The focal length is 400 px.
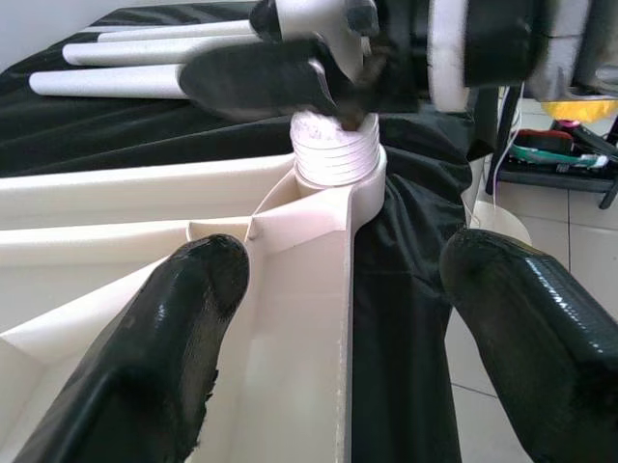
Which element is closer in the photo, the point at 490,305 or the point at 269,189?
the point at 490,305

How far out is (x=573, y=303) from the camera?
6.3 centimetres

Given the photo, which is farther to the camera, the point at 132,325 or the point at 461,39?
the point at 461,39

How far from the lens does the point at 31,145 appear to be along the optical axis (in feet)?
1.415

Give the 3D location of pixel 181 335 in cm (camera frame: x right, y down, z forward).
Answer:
(-2.1, 1.7, 6.3)

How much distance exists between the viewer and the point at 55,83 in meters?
0.514

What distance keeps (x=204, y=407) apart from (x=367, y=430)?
14.4 cm

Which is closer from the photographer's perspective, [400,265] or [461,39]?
[461,39]

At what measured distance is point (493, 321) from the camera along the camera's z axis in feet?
0.258

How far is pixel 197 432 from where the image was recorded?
0.067 metres

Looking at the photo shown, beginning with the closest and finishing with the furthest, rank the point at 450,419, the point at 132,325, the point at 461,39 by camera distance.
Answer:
1. the point at 132,325
2. the point at 461,39
3. the point at 450,419

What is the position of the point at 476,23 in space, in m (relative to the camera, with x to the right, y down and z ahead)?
(0.051, -0.064, 0.120)

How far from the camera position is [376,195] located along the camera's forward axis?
258 mm

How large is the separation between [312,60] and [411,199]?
189 millimetres

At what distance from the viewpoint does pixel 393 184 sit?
1.020ft

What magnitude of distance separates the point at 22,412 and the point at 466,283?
9.24 inches

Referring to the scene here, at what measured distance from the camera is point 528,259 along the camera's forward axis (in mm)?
72

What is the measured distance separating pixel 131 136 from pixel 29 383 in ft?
0.904

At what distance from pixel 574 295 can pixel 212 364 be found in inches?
2.59

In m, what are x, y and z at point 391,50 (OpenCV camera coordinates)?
(0.028, -0.062, 0.135)

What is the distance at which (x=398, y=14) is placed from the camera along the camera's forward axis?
0.422 feet

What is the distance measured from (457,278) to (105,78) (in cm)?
52.7

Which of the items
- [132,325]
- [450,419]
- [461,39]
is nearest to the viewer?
[132,325]
